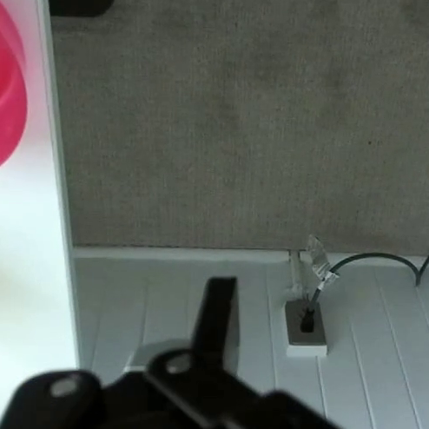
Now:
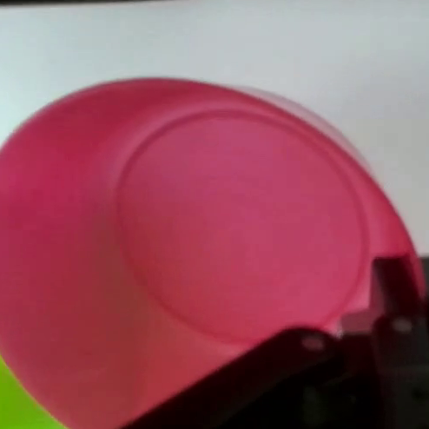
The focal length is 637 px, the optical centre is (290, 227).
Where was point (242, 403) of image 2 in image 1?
on the gripper
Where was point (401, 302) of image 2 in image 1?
on the gripper
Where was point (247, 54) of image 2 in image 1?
out of view
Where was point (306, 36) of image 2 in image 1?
out of view
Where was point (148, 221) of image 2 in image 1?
out of view
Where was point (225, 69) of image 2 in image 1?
out of view
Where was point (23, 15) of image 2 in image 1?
out of view
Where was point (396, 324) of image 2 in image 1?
on the gripper
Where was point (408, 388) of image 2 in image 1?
on the gripper
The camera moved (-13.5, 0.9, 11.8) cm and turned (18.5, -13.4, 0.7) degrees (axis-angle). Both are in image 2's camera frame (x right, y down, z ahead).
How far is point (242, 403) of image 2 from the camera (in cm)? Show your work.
Match in image 1: it moves with the camera, so can't triangulate
Depth by eye ~ 10.2 cm
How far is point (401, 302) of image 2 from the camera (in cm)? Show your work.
Match in image 1: it moves with the camera, so can't triangulate
Depth by eye ~ 14.1 cm
